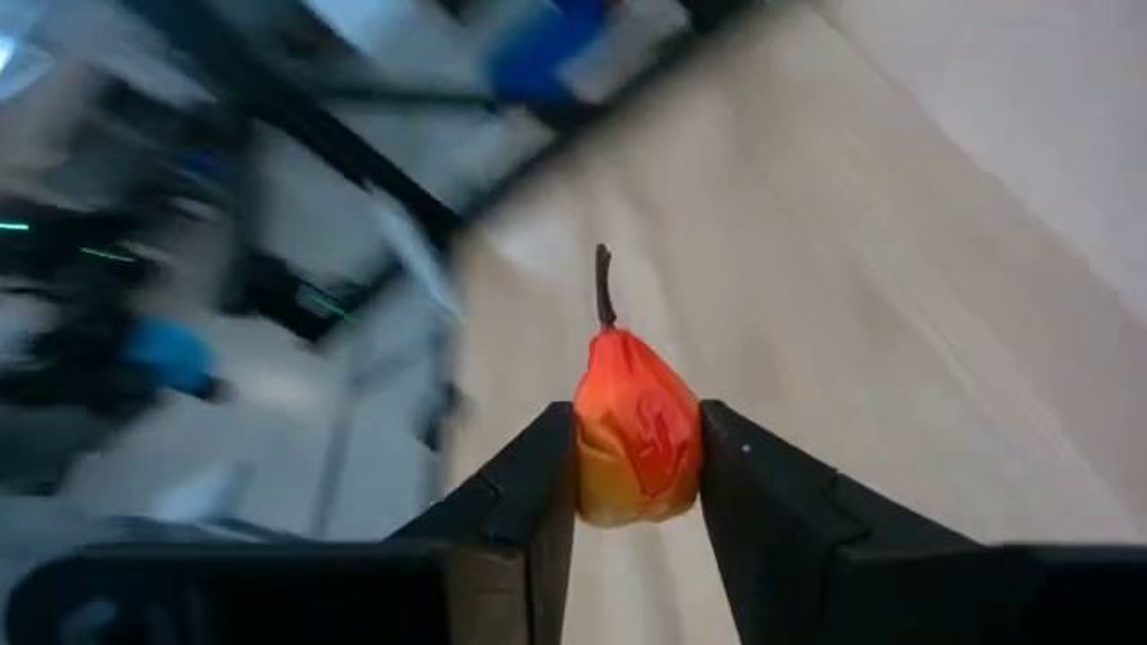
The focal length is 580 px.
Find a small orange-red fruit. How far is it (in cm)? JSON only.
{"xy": [638, 411], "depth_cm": 9.6}
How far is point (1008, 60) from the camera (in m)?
0.34
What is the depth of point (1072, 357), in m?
0.25
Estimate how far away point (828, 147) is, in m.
0.39
